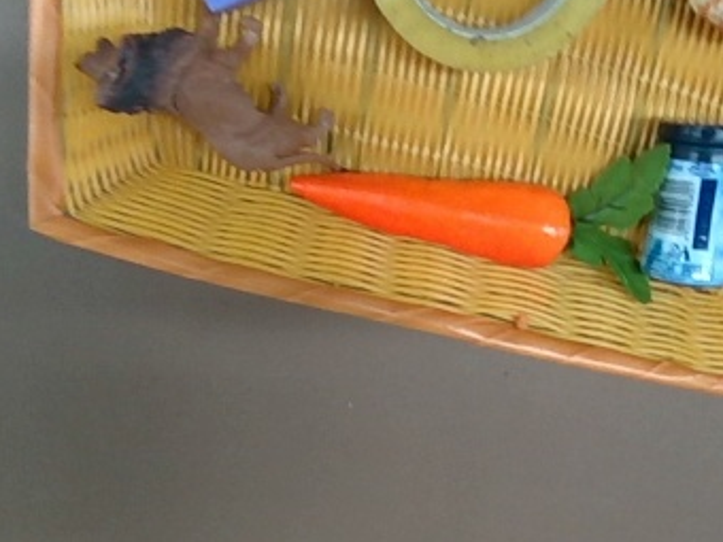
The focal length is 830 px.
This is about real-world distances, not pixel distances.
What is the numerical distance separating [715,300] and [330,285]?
0.210 metres

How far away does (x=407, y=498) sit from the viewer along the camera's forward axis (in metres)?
0.491

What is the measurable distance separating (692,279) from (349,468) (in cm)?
22.6

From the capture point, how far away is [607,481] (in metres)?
0.477

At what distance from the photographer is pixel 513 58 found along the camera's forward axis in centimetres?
37.0

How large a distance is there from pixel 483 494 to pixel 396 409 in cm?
7.7

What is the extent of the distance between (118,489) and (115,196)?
0.642ft

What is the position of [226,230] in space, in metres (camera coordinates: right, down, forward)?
(-0.066, -0.019, 0.412)

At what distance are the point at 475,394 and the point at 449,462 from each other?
47mm

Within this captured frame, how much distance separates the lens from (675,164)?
1.263 feet

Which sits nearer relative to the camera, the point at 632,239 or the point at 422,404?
the point at 632,239

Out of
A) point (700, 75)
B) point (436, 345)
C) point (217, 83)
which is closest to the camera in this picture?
point (217, 83)

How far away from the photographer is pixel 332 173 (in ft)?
1.403

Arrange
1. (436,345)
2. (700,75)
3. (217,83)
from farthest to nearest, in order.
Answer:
(436,345)
(700,75)
(217,83)

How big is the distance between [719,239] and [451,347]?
156 millimetres

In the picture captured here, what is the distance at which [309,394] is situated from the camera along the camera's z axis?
478 millimetres

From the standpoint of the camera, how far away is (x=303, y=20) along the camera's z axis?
0.421 m

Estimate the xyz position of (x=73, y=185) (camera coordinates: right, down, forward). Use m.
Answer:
(-0.132, -0.039, 0.393)

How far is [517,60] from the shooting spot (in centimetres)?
37.1

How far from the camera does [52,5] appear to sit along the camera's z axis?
0.363 m

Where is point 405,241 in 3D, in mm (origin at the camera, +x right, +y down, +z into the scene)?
(23, -15, 430)

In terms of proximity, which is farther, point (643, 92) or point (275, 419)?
point (275, 419)
